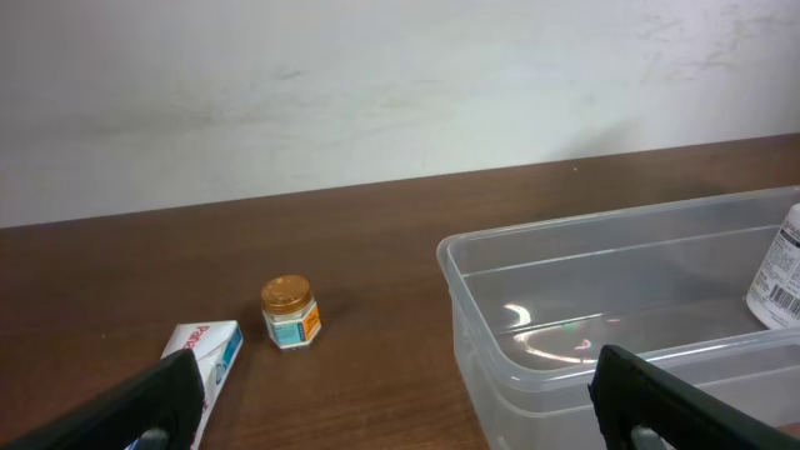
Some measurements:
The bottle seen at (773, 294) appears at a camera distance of 32 cm.
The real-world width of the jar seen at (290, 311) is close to 4 cm.
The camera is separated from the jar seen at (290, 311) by 32 cm.
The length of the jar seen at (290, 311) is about 6 cm.
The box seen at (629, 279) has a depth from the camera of 33 cm.
